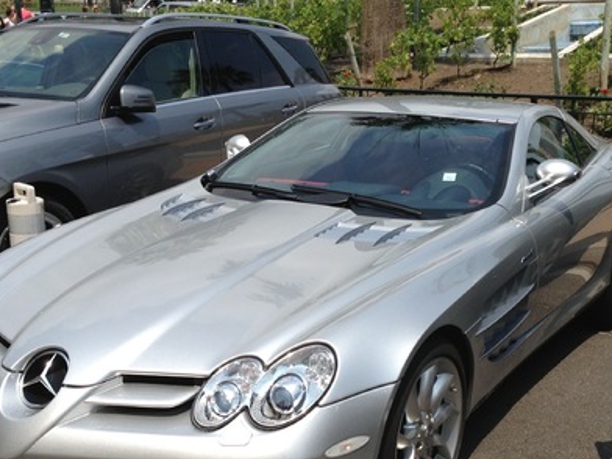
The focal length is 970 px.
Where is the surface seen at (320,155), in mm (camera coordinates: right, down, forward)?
(75, -377, 4974)

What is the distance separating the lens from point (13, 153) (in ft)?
19.0

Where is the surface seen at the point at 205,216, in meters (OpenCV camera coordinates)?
(-0.47, -0.06, 4.52)

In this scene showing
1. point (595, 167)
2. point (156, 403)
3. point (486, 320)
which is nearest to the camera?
point (156, 403)

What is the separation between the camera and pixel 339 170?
479 centimetres

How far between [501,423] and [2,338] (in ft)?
7.55

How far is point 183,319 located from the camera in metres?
3.33

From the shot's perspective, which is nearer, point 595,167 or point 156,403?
point 156,403

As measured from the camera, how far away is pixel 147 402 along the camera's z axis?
10.0ft

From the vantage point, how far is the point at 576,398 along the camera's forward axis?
4.84 meters

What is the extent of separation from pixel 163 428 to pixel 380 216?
5.60 ft

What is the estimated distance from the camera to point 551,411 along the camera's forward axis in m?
4.67

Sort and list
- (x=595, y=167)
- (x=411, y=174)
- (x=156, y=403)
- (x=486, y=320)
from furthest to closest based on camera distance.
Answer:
(x=595, y=167), (x=411, y=174), (x=486, y=320), (x=156, y=403)

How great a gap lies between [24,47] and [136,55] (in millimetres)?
920

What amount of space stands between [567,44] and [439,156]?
58.3 feet

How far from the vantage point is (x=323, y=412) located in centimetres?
300

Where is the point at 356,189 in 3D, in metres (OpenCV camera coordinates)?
(0.24, -0.19, 4.61)

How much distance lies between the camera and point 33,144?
5.92 meters

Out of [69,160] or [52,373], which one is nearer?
[52,373]

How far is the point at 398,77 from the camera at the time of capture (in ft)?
53.6

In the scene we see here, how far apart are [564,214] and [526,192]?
347 millimetres

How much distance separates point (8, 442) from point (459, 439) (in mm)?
1682

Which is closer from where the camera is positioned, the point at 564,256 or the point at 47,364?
the point at 47,364
